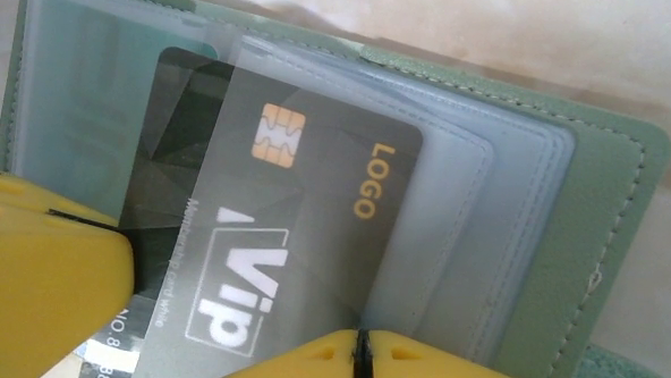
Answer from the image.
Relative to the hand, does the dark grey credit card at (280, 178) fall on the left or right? left
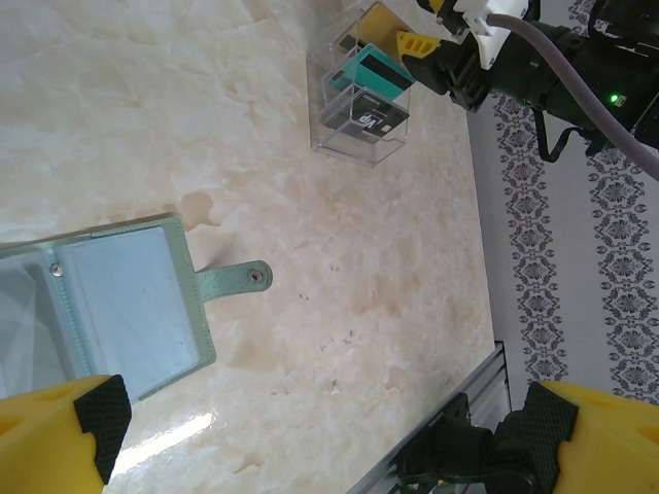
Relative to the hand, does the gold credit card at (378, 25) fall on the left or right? right
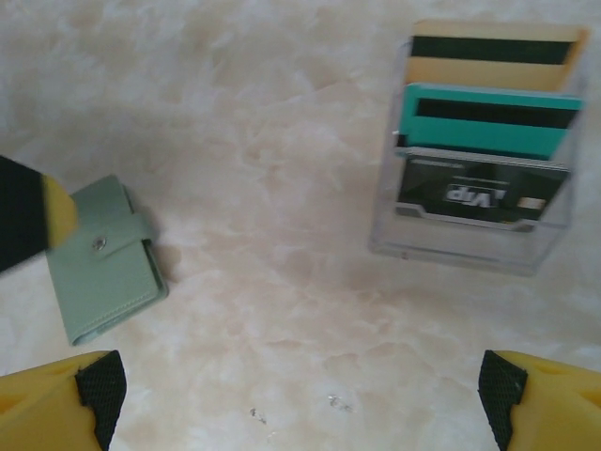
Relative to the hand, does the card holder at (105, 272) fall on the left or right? left
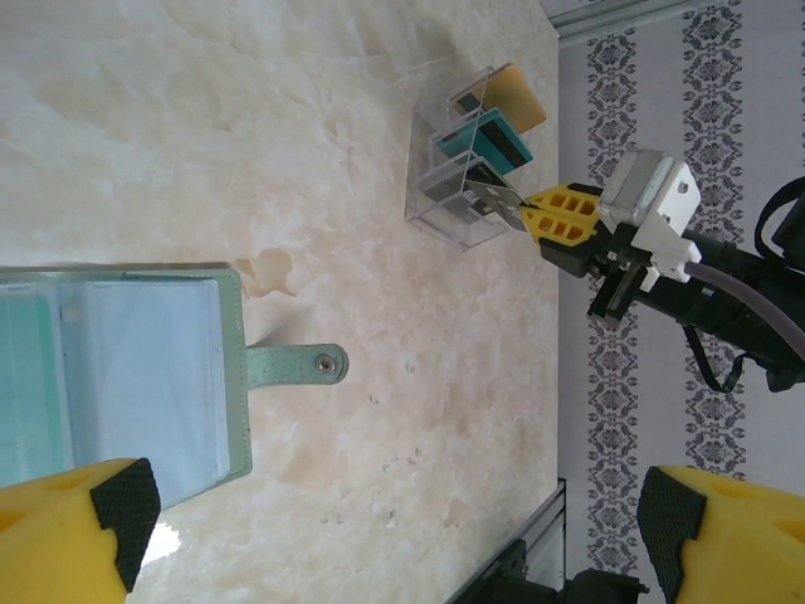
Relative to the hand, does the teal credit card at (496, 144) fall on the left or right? right
